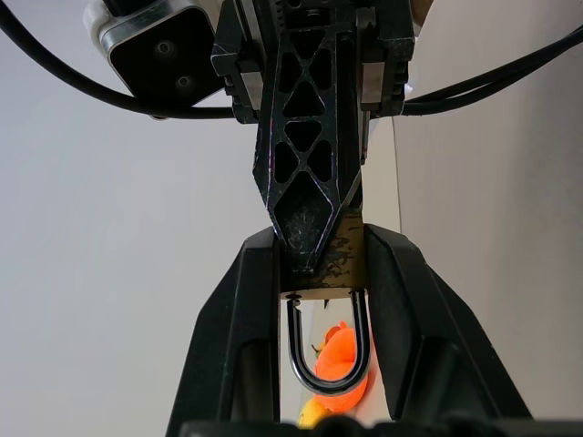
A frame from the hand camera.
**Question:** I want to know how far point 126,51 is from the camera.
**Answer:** approx. 135 millimeters

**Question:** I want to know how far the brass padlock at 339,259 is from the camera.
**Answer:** approx. 88 millimeters

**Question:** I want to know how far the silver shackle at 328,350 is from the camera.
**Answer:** approx. 409 millimeters

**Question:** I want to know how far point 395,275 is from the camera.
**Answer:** approx. 71 millimeters

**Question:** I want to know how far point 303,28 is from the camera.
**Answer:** approx. 103 millimeters

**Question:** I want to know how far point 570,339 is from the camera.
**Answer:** approx. 161 millimeters

